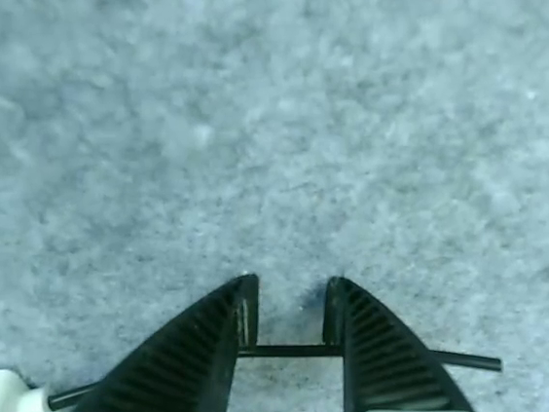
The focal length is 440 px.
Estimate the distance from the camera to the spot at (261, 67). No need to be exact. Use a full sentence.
The image puts the spot at (261, 67) at a depth of 91 mm.
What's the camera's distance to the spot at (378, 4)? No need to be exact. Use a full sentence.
Along the camera's viewing axis, the spot at (378, 4) is 84 mm out.
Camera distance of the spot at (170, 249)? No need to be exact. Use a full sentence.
The range from the camera to the spot at (170, 249) is 117 mm.
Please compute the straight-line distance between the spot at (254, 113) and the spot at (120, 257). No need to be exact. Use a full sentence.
The actual distance between the spot at (254, 113) and the spot at (120, 257) is close to 54 mm.
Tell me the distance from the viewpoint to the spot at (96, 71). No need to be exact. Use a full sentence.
The z-distance from the camera to the spot at (96, 71) is 92 mm.
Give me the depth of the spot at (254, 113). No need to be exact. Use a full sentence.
The z-distance from the camera to the spot at (254, 113) is 96 mm.
